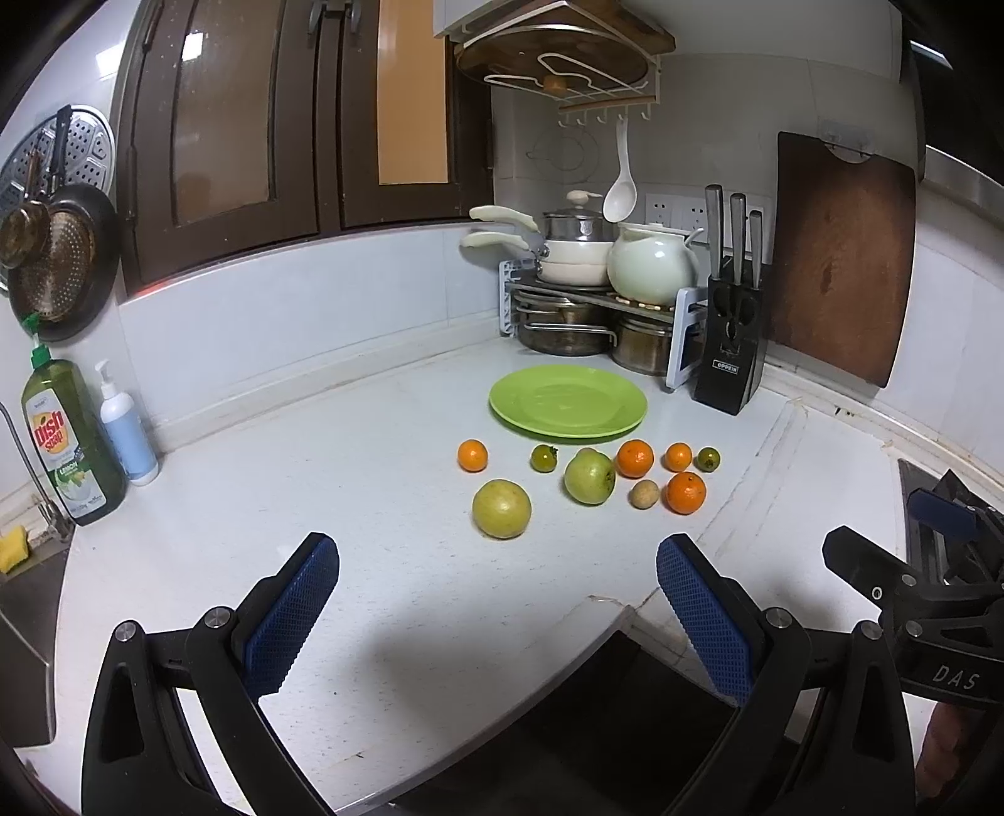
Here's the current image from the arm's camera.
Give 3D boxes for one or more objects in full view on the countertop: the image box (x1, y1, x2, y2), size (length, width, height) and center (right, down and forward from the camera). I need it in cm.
yellow-green round fruit: [472, 479, 531, 539]; [4.9, 3.1, 4.6]; [0.0, 9.1, 32.0] cm

